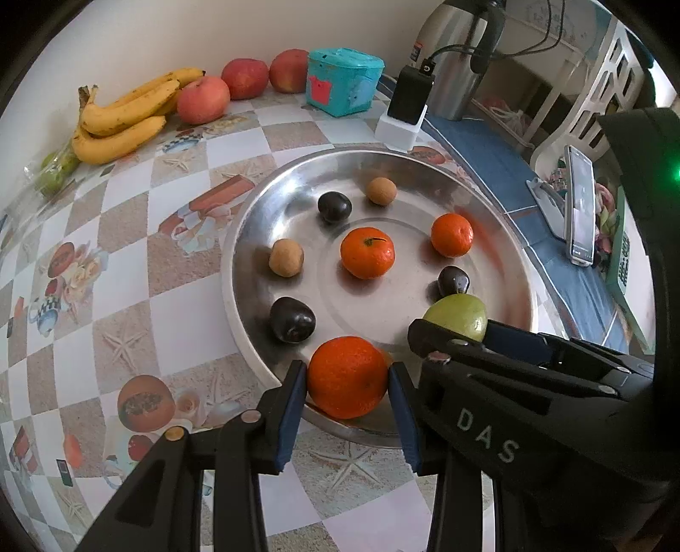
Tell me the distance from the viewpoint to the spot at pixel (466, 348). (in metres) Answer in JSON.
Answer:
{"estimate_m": 0.087}
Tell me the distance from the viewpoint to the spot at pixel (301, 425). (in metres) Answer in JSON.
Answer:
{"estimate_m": 0.146}
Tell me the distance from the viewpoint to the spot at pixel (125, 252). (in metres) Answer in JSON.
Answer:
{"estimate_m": 0.168}
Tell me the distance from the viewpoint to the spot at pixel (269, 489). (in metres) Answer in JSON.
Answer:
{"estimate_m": 0.125}
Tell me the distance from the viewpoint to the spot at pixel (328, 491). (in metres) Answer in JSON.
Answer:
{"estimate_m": 0.130}
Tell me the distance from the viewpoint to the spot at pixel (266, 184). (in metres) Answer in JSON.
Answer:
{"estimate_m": 0.173}
